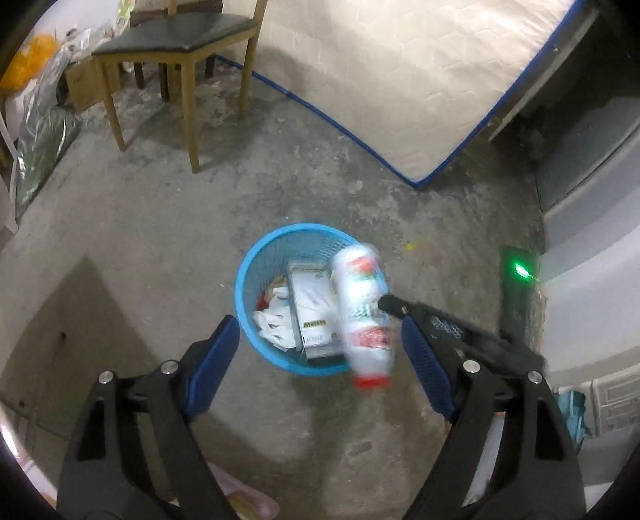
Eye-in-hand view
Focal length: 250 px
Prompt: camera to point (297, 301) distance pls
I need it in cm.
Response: That's 38.9 cm.

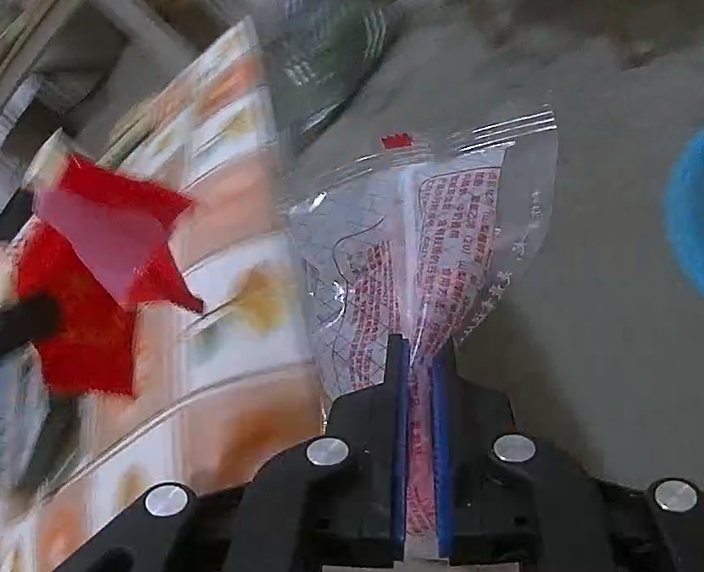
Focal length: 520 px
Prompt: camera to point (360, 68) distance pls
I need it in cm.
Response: That's 128.7 cm.

